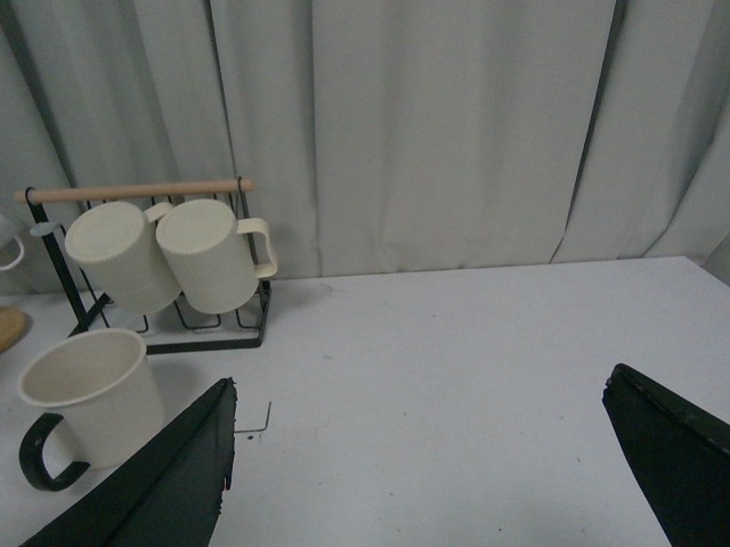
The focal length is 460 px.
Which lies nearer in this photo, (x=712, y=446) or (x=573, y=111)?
(x=712, y=446)

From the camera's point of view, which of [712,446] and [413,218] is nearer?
[712,446]

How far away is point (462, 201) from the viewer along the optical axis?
0.585 metres

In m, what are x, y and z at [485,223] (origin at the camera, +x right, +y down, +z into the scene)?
(0.161, -0.074, 0.611)

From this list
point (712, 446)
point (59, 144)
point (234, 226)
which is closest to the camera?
point (712, 446)

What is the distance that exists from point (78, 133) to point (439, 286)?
0.473 meters

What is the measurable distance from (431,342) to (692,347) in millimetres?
291

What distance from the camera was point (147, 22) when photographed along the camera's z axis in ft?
1.417

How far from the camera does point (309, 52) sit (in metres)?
0.469

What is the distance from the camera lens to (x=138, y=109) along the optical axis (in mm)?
492

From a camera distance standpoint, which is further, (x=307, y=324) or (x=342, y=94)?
(x=307, y=324)

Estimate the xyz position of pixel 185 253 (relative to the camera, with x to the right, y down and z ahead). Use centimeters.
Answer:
(-16.2, -2.3, 40.9)

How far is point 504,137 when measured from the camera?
1.758ft

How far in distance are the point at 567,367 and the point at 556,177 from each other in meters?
0.241

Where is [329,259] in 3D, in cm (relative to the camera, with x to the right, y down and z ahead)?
(-5.0, -2.7, 62.8)

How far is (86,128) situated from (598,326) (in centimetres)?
63.0

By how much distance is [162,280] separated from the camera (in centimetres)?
45.5

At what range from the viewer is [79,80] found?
45.7 cm

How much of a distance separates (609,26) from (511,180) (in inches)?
7.34

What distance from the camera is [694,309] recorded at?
56.3 centimetres

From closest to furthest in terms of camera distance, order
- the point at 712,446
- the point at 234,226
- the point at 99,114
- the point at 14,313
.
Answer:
the point at 712,446 → the point at 234,226 → the point at 99,114 → the point at 14,313

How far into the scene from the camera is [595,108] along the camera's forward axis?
528 mm

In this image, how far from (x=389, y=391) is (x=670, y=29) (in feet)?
1.563
